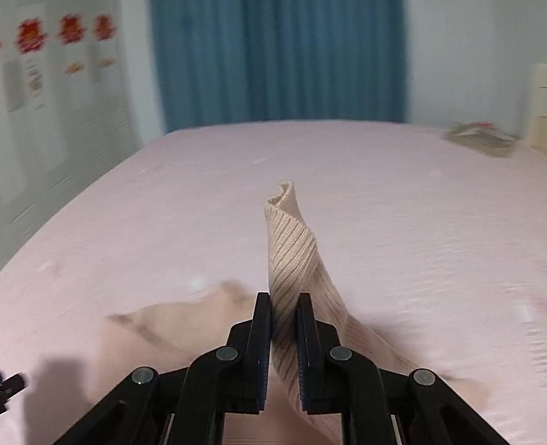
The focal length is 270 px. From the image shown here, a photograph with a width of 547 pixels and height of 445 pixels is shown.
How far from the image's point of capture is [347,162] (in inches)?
30.67

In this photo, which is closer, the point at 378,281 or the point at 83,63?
the point at 378,281

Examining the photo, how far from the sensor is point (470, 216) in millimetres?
496

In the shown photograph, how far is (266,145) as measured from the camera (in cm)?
96.1

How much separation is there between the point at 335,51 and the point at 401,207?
4.724 ft

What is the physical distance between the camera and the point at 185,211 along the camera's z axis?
0.603 m

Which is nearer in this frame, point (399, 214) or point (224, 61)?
point (399, 214)

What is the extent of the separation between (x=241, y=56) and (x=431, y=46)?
1.298m

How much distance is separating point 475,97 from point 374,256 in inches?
74.69

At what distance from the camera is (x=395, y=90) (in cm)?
154.4

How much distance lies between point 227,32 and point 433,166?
1.575 m

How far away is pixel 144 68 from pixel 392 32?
1.808m

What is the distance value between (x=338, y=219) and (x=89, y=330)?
0.488 meters

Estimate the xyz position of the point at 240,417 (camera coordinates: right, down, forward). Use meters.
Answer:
(-0.035, 0.193, 0.219)

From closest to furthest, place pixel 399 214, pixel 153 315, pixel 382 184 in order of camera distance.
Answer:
pixel 153 315 < pixel 399 214 < pixel 382 184

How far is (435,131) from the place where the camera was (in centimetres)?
111.3

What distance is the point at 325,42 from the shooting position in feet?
4.810

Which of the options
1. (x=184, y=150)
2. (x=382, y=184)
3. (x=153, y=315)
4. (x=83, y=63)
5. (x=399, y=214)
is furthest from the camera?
(x=83, y=63)

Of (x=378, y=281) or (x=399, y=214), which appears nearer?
(x=378, y=281)

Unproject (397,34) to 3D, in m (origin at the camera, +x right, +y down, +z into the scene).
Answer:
(0.786, -1.229, 1.322)

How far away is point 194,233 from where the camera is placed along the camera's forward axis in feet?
1.718

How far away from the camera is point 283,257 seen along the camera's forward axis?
0.136 m

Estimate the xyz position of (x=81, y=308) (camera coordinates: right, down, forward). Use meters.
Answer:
(-0.327, 0.142, 0.362)
